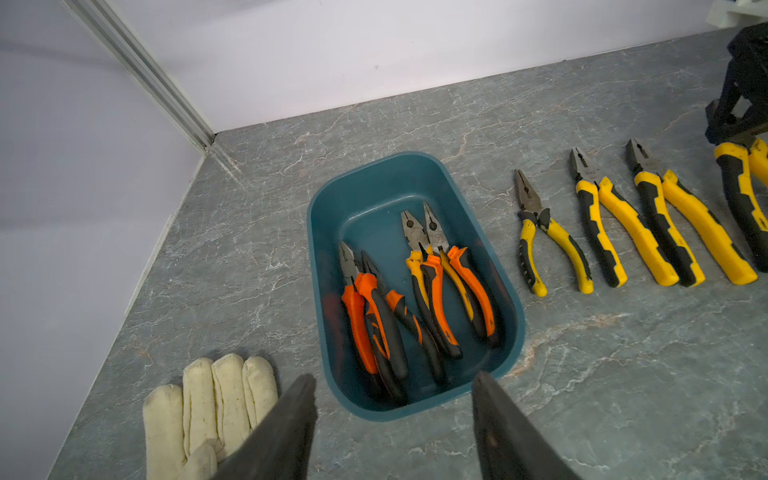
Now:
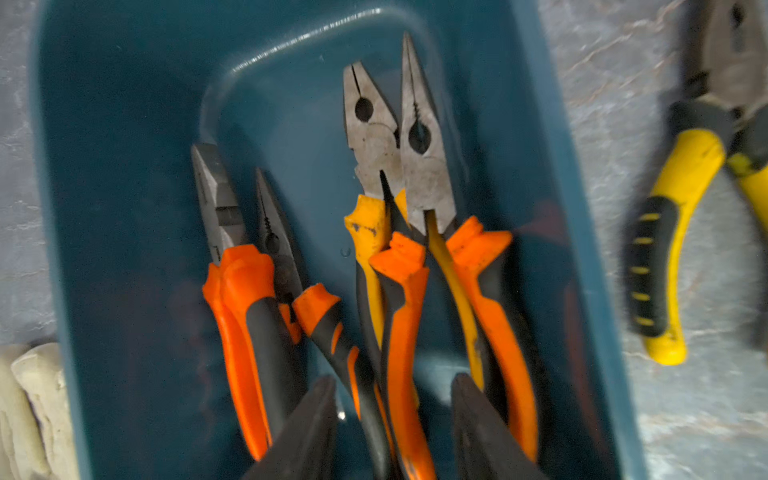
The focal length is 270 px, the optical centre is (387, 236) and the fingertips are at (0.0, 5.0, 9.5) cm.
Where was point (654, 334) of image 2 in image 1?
[532, 283]
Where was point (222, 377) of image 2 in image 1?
[347, 337]
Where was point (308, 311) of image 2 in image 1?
[392, 299]
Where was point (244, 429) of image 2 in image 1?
[360, 352]
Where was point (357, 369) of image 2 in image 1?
[417, 321]
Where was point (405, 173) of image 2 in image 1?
[429, 236]
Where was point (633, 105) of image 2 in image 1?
[507, 216]
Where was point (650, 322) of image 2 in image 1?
[530, 280]
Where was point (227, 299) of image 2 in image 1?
[360, 290]
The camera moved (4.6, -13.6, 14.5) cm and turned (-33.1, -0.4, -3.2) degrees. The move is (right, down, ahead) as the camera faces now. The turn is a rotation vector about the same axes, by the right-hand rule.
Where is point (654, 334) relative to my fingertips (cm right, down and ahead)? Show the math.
In image 1: (532, 283)
Lens distortion: small
With the camera's turn undone = (532, 283) rotated by (33.1, 0.4, 3.2) degrees = (545, 129)
Shift in y = 129 - 334 = -205 px
Pixels from centre = 129 - 236 = -107 px
Depth = (focal length * move down - pixels from centre * move ahead) / shift = (270 * (-13.6) - (-107) * 14.5) / (-205) = (-3672 - (-1551.5)) / (-205) = -2120.5 / (-205) = 10.3 cm
Right of the camera ~ 10.2 cm
Down from the camera ~ 3.5 cm
Offset = (right, down, depth) - fingertips = (10.2, 3.5, 10.3) - (0.0, 5.0, 9.5) = (10.2, -1.5, 0.8) cm
Would the fingertips close on that exact spot? no
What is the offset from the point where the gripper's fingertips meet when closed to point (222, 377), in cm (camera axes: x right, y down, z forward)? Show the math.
In image 1: (347, 337)
Lens distortion: small
With the camera's turn undone = (347, 337) rotated by (33.1, 0.4, 3.2) degrees = (349, 173)
Shift in y = 173 - 377 = -204 px
Pixels from centre = 173 - 236 = -63 px
Depth = (focal length * move down - pixels from centre * move ahead) / shift = (270 * (-13.6) - (-63) * 14.5) / (-204) = (-3672 - (-913.5)) / (-204) = -2758.5 / (-204) = 13.5 cm
Right of the camera ~ -8.3 cm
Down from the camera ~ 6.6 cm
Offset = (right, down, depth) - fingertips = (-8.3, 6.6, 13.5) - (0.0, 5.0, 9.5) = (-8.3, 1.6, 4.0) cm
Would the fingertips close on that exact spot? no
